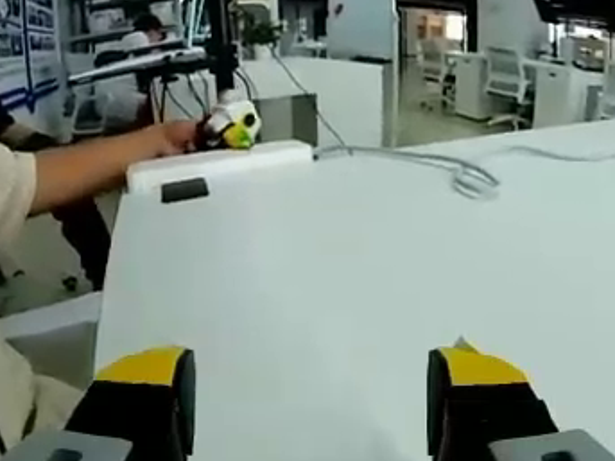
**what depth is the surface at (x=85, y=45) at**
4130 millimetres

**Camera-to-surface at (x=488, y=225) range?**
295 millimetres

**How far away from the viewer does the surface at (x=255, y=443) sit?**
138 millimetres

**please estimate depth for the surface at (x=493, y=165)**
422 millimetres

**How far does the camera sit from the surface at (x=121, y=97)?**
2012 millimetres

